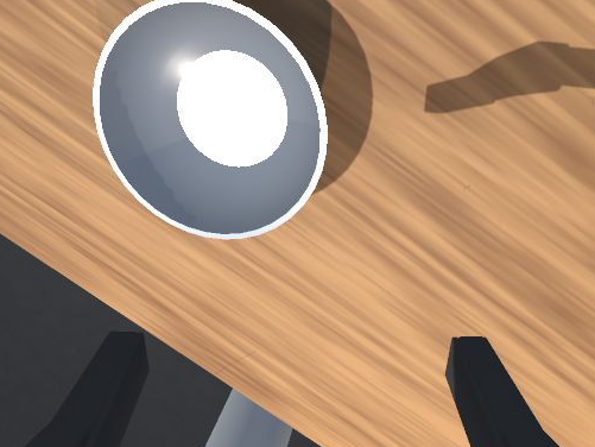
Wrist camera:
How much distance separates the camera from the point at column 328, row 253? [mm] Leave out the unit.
282
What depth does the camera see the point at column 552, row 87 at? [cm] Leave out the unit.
21.6
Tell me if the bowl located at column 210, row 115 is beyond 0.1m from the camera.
Yep
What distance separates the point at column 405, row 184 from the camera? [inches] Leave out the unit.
9.9
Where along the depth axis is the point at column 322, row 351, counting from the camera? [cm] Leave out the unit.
31.6
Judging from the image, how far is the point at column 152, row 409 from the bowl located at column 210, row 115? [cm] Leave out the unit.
170.1
